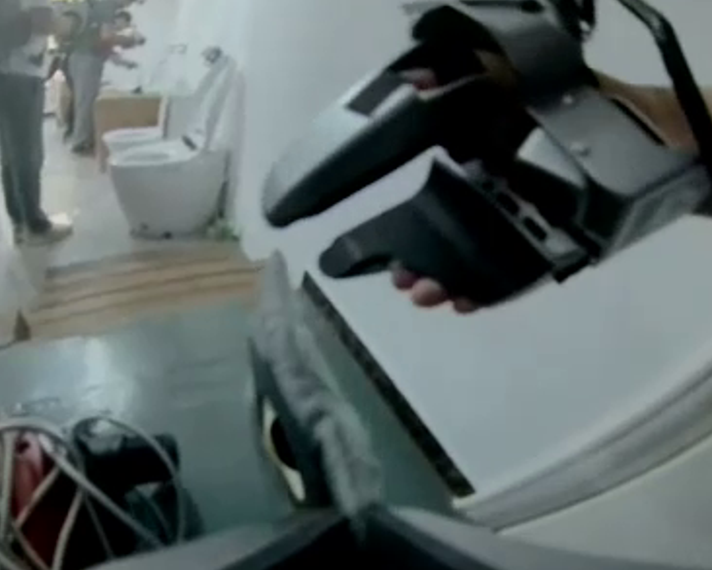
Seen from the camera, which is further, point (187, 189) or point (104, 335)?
point (187, 189)

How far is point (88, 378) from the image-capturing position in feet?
1.830

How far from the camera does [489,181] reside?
148 mm

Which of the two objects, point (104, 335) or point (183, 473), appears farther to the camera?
point (104, 335)

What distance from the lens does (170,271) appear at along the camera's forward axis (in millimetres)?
1164

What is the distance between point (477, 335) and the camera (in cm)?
59.6

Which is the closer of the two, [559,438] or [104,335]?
[559,438]

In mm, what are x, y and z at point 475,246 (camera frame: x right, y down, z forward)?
(59, -21, 144)

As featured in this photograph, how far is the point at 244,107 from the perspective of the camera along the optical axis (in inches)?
56.42

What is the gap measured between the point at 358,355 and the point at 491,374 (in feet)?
1.401

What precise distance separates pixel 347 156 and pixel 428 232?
5.8 centimetres

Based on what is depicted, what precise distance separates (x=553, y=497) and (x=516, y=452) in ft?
0.410

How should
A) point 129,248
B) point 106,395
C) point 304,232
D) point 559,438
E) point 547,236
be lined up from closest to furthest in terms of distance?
point 547,236 → point 559,438 → point 106,395 → point 304,232 → point 129,248

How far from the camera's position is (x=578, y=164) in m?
0.086

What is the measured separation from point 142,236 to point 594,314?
1964 mm

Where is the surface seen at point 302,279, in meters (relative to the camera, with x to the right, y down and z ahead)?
(-0.200, -0.025, 1.114)

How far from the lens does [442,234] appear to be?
0.154 meters

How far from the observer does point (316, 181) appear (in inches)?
5.56

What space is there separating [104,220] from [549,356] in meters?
2.218

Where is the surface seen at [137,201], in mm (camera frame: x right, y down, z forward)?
(-1153, -509, 1406)

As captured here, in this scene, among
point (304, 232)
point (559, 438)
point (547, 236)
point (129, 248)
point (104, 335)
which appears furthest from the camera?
point (129, 248)

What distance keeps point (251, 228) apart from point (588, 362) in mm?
1447

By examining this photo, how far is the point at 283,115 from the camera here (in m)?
1.151
